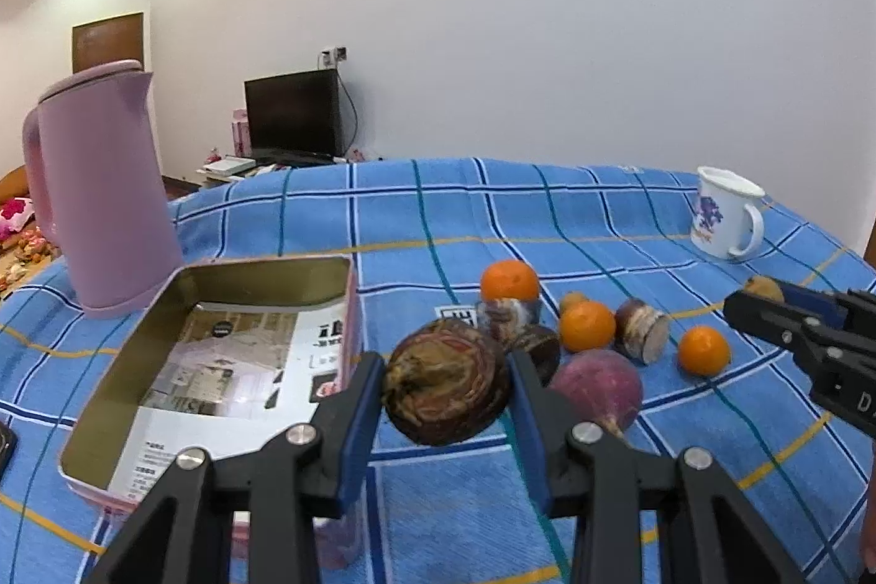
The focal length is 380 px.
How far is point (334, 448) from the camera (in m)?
0.074
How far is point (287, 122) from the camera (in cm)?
181.6
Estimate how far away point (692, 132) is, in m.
1.078
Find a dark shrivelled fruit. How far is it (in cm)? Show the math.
Position in the image: (447, 384)
Endpoints: (389, 417), (500, 349)
Size in pixels = sqrt((500 - 389)^2 + (417 - 349)^2) = 130 px
Actual size: about 3.7 cm
Distance = focal length * actual size / size in pixels = 380 * 3.7 / 130 = 10.8 cm
